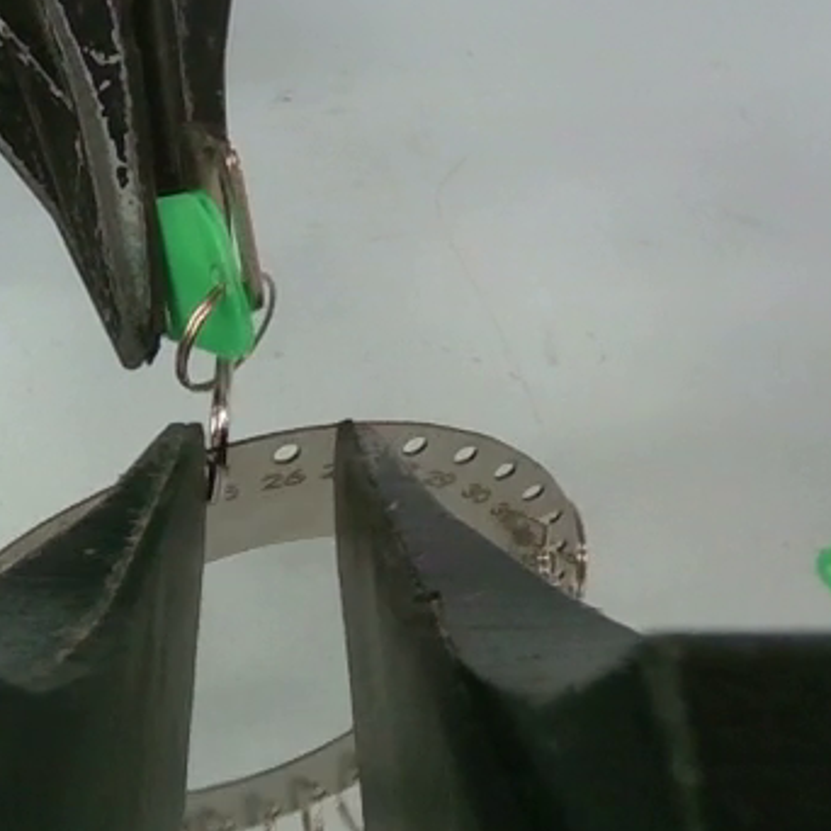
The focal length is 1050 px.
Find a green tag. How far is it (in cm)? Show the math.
Pixel: (202, 261)
Endpoints: (200, 193), (214, 356)
Size in the image = sqrt((214 - 200)^2 + (356 - 193)^2) = 164 px
Actual size: about 2.1 cm
Depth = focal length * actual size / size in the image = 1050 * 2.1 / 164 = 13.4 cm
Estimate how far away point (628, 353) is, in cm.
52.2
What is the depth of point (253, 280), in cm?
13.6
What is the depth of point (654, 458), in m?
0.489
